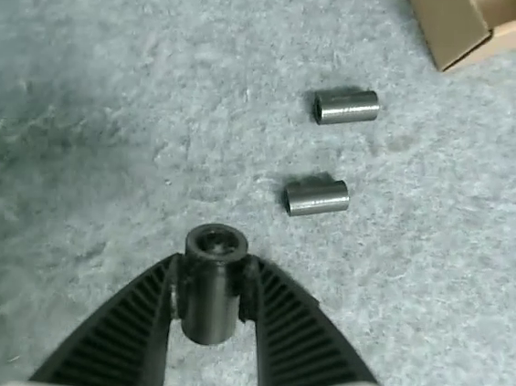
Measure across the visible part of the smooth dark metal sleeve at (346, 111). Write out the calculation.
True size ≈ 1.5 cm
Edges: (346, 95), (347, 122)
Apparent size = √((347 - 346)² + (122 - 95)²) = 27 px
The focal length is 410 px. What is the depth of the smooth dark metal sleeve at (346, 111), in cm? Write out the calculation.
Distance from the camera = focal length × true size / apparent size = 410 × 1.5 / 27 = 22.8 cm
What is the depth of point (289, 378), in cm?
8.3
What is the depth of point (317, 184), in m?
0.24
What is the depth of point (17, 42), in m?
0.25
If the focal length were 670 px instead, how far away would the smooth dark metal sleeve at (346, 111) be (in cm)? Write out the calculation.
Distance from the camera = focal length × true size / apparent size = 670 × 1.5 / 27 = 37.2 cm
